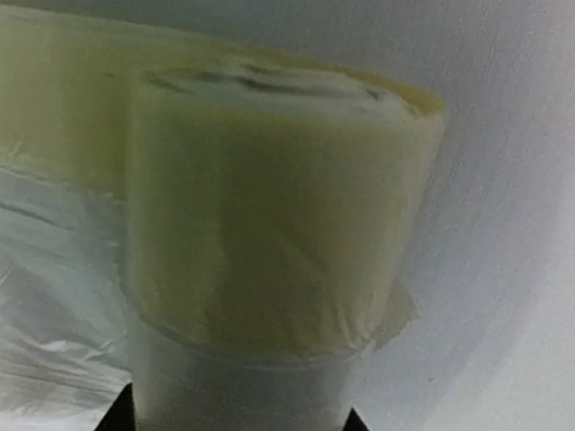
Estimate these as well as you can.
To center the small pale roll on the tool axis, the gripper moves 0.6 cm to the right and 5.8 cm up.
